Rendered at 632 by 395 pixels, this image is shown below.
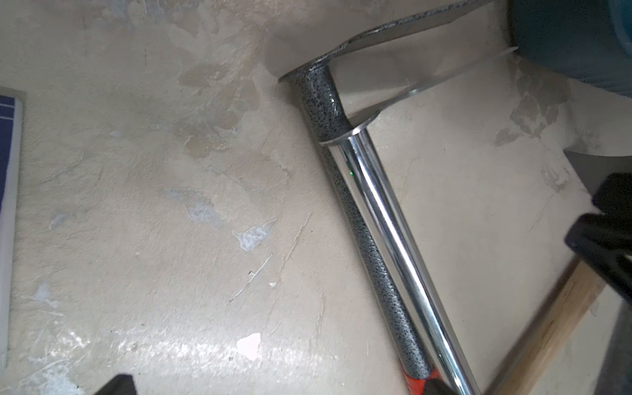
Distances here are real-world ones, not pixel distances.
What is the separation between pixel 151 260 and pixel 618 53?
0.329 m

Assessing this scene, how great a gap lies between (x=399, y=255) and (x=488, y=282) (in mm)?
161

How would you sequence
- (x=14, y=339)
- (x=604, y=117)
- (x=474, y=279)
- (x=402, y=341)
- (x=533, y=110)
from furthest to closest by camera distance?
(x=604, y=117) > (x=533, y=110) > (x=474, y=279) > (x=402, y=341) > (x=14, y=339)

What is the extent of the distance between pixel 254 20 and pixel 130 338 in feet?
0.622

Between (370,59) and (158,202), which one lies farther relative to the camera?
(370,59)

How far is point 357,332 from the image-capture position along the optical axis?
0.231 m

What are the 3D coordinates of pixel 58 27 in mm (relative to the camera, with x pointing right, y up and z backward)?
(-127, 79, -142)

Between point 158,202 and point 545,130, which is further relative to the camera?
point 545,130

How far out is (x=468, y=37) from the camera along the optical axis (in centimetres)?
26.7

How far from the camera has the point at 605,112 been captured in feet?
1.186

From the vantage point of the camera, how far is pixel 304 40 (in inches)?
8.00

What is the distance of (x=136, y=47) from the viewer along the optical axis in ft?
0.521

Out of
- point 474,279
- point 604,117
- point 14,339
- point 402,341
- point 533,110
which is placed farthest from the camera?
point 604,117

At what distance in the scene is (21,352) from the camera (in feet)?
0.445

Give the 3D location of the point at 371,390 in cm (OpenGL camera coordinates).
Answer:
(4.3, -14.4, -23.9)

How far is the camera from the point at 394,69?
0.774 ft

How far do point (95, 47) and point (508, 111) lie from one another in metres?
0.314

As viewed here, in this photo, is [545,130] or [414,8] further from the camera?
[545,130]

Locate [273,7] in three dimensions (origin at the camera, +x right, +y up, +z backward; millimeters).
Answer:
(-28, 108, -193)

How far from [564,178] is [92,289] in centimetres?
41.7

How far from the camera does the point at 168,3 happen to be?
0.543ft

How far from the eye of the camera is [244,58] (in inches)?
7.31

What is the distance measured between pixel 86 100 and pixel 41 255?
78 mm
